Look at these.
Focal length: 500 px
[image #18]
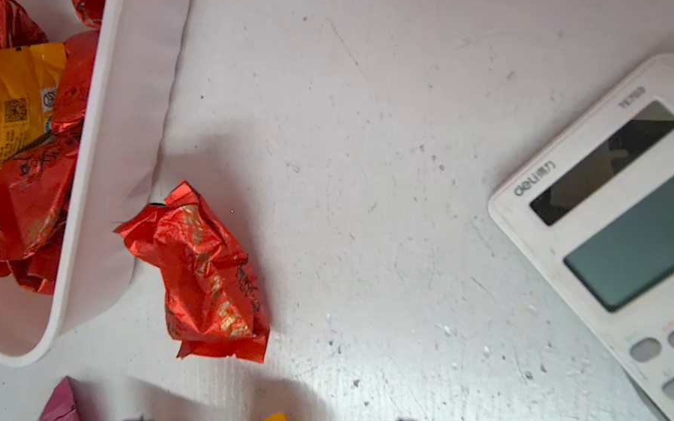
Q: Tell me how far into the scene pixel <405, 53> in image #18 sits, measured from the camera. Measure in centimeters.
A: 22.0 centimetres.
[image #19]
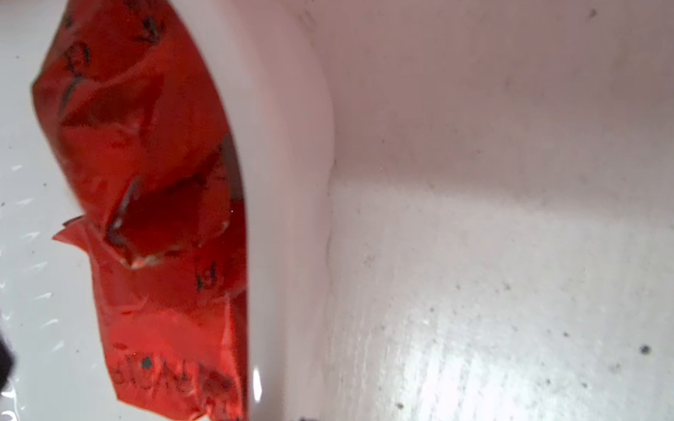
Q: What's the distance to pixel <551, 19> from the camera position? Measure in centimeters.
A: 10.9 centimetres.
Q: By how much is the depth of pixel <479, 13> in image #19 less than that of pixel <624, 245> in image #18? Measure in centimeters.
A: 7.5 centimetres.
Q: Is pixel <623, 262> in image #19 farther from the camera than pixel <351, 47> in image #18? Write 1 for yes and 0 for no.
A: 0
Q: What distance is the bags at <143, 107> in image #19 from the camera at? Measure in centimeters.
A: 10.3 centimetres.
